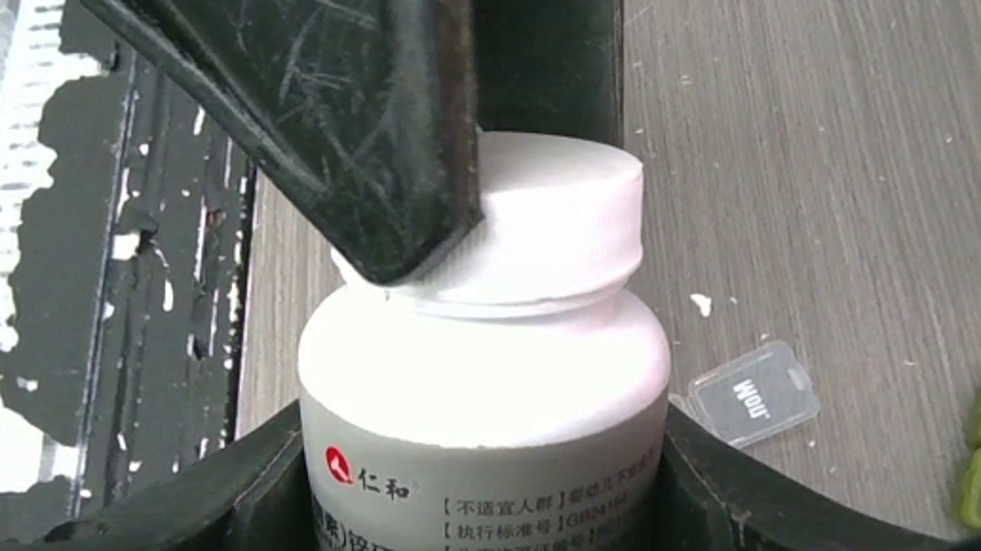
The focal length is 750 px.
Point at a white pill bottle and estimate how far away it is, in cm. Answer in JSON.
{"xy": [487, 396], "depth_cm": 8.9}
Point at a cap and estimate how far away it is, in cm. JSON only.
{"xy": [557, 234], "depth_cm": 8.6}
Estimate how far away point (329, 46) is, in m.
0.070
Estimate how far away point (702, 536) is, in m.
0.083
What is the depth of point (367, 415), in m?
0.090
